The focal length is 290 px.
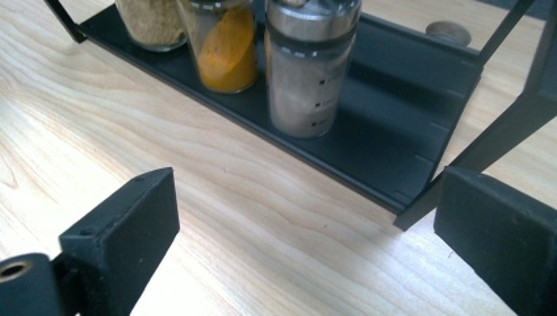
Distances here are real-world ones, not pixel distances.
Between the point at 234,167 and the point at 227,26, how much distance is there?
0.370 feet

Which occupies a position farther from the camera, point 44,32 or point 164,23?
point 44,32

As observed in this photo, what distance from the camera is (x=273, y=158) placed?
252 millimetres

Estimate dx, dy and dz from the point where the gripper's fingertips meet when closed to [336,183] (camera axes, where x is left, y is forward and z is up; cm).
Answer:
(-4.1, 12.7, -1.2)

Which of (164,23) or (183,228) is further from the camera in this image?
(164,23)

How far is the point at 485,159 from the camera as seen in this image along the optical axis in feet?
0.419

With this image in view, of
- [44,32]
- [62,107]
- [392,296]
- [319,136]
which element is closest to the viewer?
[392,296]

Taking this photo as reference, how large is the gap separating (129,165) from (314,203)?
6.47 inches

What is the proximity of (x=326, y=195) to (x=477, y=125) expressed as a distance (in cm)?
16.7

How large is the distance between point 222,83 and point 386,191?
170 mm

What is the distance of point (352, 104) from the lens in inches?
10.56

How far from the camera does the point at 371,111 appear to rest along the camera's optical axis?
0.264 meters

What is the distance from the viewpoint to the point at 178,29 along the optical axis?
29.5 centimetres

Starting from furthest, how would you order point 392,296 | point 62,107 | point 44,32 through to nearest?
1. point 44,32
2. point 62,107
3. point 392,296

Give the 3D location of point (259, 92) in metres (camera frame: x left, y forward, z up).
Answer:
(0.017, 0.276, 0.064)

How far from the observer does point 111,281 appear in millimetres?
60

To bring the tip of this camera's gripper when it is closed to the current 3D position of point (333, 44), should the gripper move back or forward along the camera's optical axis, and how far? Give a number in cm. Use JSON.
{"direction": "forward", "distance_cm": 5.6}

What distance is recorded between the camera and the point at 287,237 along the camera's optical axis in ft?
0.709

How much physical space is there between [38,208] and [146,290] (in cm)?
11.9

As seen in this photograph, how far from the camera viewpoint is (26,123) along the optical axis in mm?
275

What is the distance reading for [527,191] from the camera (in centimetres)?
23.4

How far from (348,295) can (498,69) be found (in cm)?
29.6

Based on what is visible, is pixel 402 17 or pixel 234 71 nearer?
pixel 234 71

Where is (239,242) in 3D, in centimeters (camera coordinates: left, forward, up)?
(2.8, 21.4, -6.3)

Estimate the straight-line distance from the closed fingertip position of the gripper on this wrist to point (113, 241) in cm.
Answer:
6.8

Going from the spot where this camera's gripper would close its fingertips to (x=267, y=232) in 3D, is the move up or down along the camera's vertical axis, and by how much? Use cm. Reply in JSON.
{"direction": "down", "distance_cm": 4.7}

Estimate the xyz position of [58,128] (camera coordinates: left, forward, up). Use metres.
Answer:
(0.211, 0.272, 0.030)
